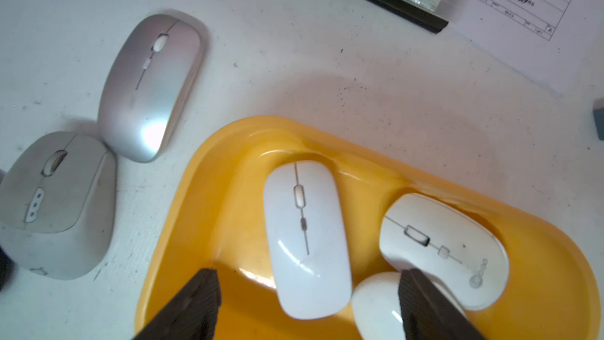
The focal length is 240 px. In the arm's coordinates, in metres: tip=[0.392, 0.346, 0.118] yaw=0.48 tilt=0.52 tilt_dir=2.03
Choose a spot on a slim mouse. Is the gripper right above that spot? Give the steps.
Slim mouse: pixel (304, 240)
Where the gripper would land: (314, 226)
Error right in the image ≈ -0.007 m
Error up in the image ≈ -0.010 m
Image right, in the arm's axes = (cos(yaw), sin(yaw)) = (cos(0.48), sin(0.48)) = (0.887, 0.462)
Image up, in the arm's axes = (-sin(yaw), cos(yaw)) = (-0.462, 0.887)
Move = error right × image right + error up × image up = -0.007 × (0.887, 0.462) + (-0.010) × (-0.462, 0.887) = (-0.002, -0.012) m
Goal = tip + move = (0.392, 0.346) + (-0.002, -0.012) = (0.390, 0.334) m
Length of the move = √((-0.002)² + (-0.012)²) = 0.012 m
Lined up (within 0.02 m)? 0.012 < 0.02, so yes
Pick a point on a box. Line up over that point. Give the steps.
Box: pixel (210, 191)
Where the gripper would land: (314, 226)
Error right in the image ≈ -0.076 m
Error up in the image ≈ 0.024 m
Image right, in the arm's axes = (cos(yaw), sin(yaw)) = (cos(0.48), sin(0.48)) = (0.887, 0.462)
Image up, in the arm's axes = (-sin(yaw), cos(yaw)) = (-0.462, 0.887)
Move = error right × image right + error up × image up = -0.076 × (0.887, 0.462) + 0.024 × (-0.462, 0.887) = (-0.079, -0.014) m
Goal = tip + move = (0.392, 0.346) + (-0.079, -0.014) = (0.313, 0.332) m
Length of the move = √((-0.079)² + (-0.014)²) = 0.080 m
Lined up before the move (within 0.02 m)? 0.080 ≥ 0.02, so no
